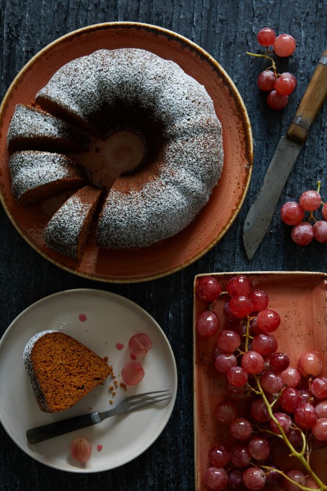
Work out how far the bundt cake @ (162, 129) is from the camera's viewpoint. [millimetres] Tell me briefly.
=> The camera is 762mm from the bundt cake @ (162, 129).
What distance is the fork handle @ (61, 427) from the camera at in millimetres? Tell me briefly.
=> I'd estimate 782mm.
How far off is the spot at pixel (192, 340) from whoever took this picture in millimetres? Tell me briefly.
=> Roughly 807mm from the viewpoint.
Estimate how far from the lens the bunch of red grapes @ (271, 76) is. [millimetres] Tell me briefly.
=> The bunch of red grapes @ (271, 76) sits about 803mm away.
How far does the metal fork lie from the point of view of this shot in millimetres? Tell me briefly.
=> The metal fork sits about 787mm away.
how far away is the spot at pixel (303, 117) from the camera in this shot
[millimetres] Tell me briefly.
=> The depth is 800mm.
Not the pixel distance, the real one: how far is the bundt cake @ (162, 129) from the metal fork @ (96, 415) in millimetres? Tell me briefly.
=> The distance is about 347mm.
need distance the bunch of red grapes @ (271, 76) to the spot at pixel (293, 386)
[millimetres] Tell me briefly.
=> Estimated: 373mm.
